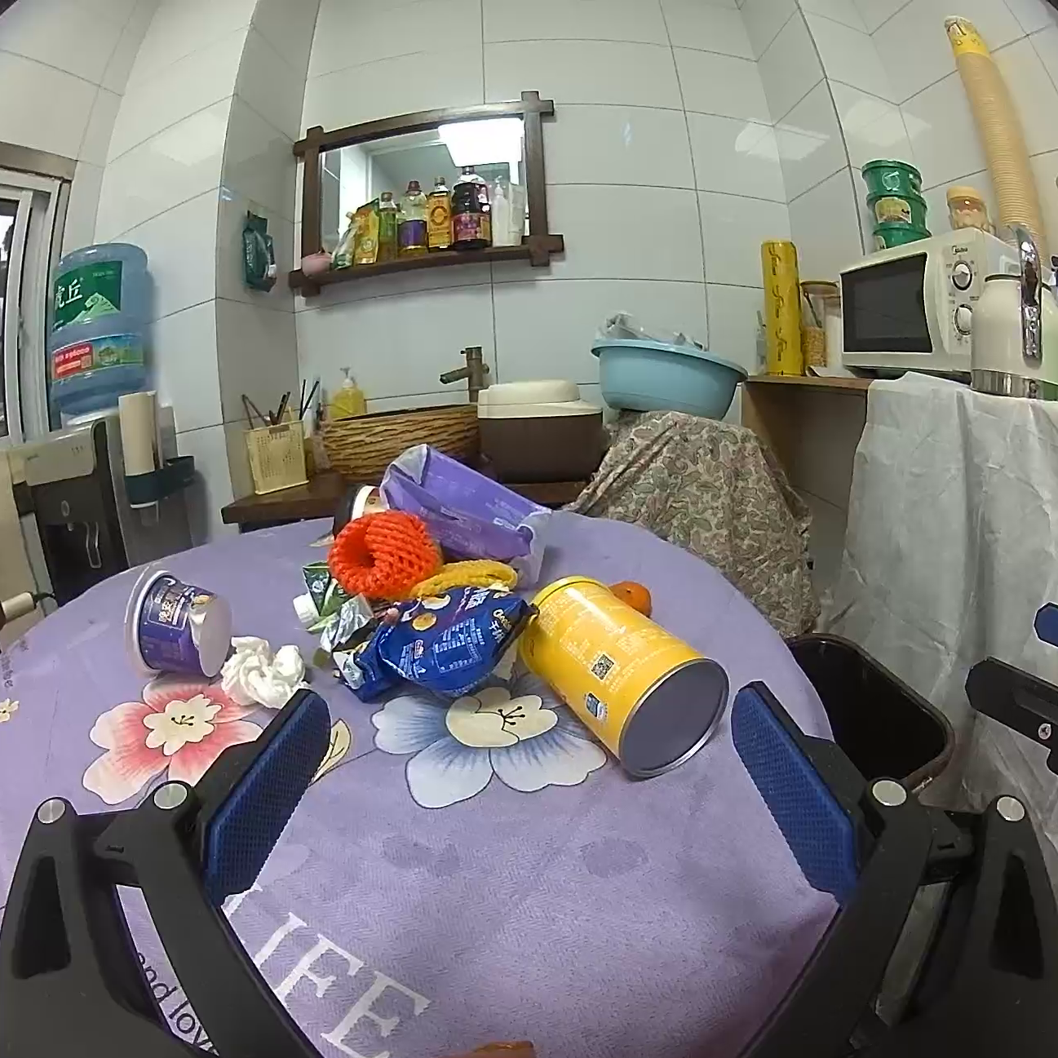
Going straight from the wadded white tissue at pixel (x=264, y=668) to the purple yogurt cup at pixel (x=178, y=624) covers 8 cm.
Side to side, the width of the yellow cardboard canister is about 6 cm.
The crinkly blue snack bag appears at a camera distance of 27 cm.
